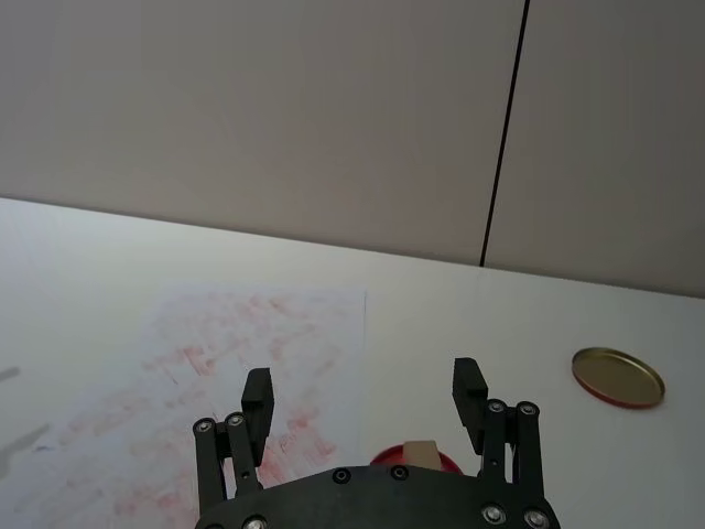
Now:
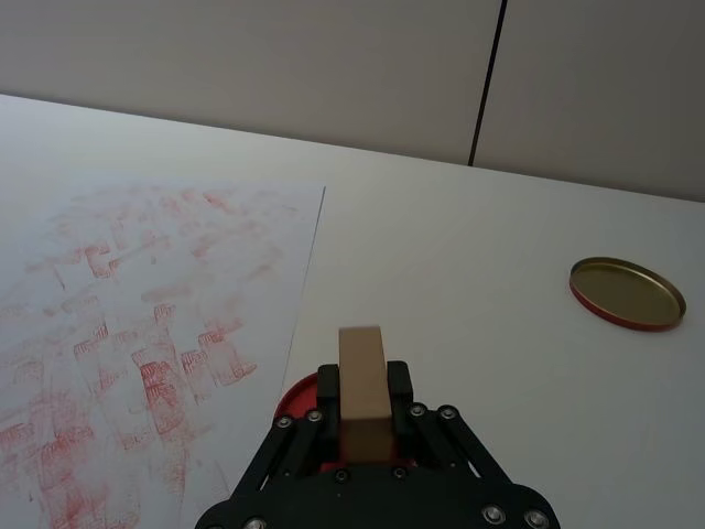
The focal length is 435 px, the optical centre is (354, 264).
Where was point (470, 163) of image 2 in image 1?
[482, 263]
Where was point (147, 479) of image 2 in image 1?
out of view
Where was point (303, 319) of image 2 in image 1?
[365, 406]
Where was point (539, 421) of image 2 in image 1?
[556, 485]
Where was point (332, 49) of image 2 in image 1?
[365, 177]
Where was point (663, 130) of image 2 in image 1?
[637, 236]
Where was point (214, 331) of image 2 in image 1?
[299, 418]
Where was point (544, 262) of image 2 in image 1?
[549, 353]
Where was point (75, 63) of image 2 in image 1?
[150, 187]
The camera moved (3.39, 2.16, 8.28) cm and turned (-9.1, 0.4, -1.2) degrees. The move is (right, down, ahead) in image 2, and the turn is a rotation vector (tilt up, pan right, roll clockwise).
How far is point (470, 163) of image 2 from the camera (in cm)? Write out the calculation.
In image 1: (482, 263)
Lens distortion: small
Without the rotation = (482, 263) rotated by (9.1, -0.4, 1.2) degrees = (481, 196)
Parallax in y = 196 - 163 = 33 px
Pixels from centre = 196 - 264 = -68 px
Depth = (focal length * move down - pixels from centre * move ahead) / parallax = (435 * 2.16 - (-68) * 8.28) / 33 = (939.6 - (-563.04)) / 33 = 1502.64 / 33 = 45.5 cm
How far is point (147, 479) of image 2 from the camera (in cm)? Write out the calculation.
In image 1: out of view, so can't triangulate
Depth: about 17.1 cm
